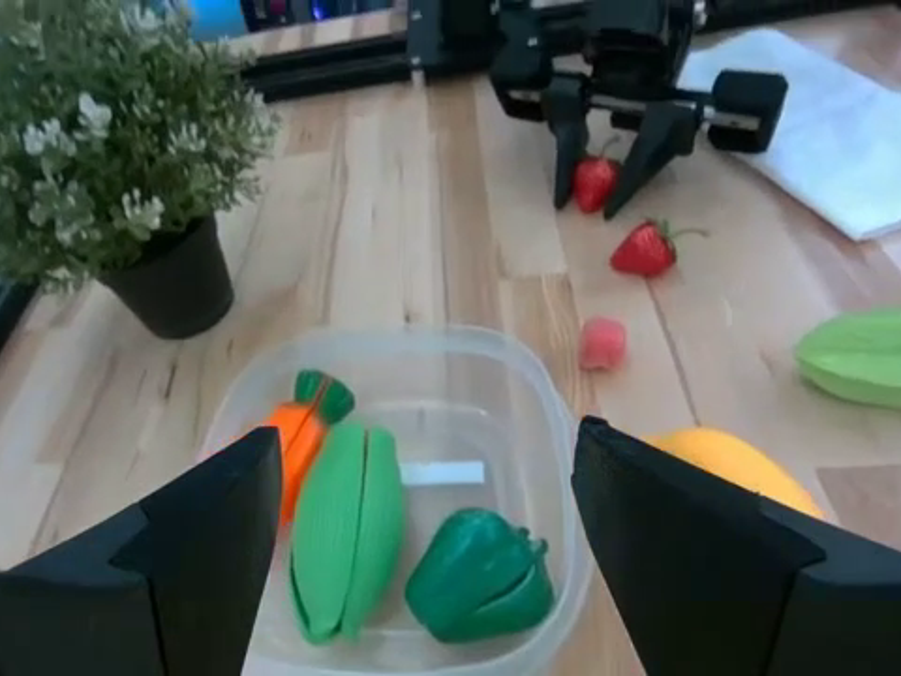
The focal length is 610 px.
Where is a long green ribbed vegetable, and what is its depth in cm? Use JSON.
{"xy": [346, 532], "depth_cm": 24.7}
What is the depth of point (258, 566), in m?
0.090
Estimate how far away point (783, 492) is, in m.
0.243
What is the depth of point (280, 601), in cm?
28.1
